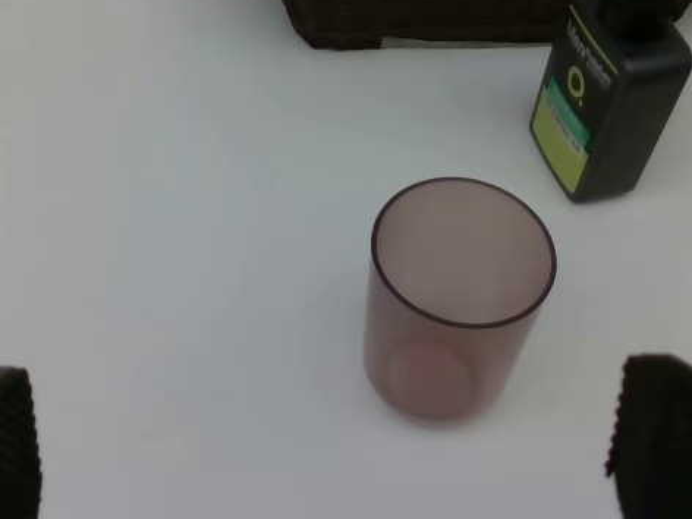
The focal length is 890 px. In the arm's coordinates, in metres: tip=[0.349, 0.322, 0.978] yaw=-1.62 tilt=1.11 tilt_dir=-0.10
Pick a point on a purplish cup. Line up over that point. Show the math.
Purplish cup: at (462, 296)
Going straight down, the gripper lands: below the image
Gap right in the image ≈ 0.089 m
Gap up in the image ≈ 0.156 m
Image right, in the arm's axes = (cos(yaw), sin(yaw)) = (cos(-1.62), sin(-1.62)) = (-0.049, -0.999)
Image up, in the arm's axes = (-sin(yaw), cos(yaw)) = (0.999, -0.049)
Move = gap right · image right + gap up · image up = 0.089 · (-0.049, -0.999) + 0.156 · (0.999, -0.049) = (0.151, -0.097) m
New position = tip + move = (0.349, 0.322) + (0.151, -0.097) = (0.500, 0.225) m
Distance to move = √(0.151² + (-0.097)²) = 0.179 m
Lined up before moving (within 0.02 m)? 0.179 ≥ 0.02, so no
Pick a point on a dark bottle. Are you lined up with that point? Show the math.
Dark bottle: at (607, 101)
Going straight down, the gripper lands: below the image
Gap right in the image ≈ 0.153 m
Gap up in the image ≈ 0.229 m
Image right, in the arm's axes = (cos(yaw), sin(yaw)) = (cos(-1.62), sin(-1.62)) = (-0.049, -0.999)
Image up, in the arm's axes = (-sin(yaw), cos(yaw)) = (0.999, -0.049)
Move = gap right · image right + gap up · image up = 0.153 · (-0.049, -0.999) + 0.229 · (0.999, -0.049) = (0.221, -0.164) m
New position = tip + move = (0.349, 0.322) + (0.221, -0.164) = (0.570, 0.158) m
Distance to move = √(0.221² + (-0.164)²) = 0.275 m
Lined up (within 0.02 m)? 0.275 ≥ 0.02, so no
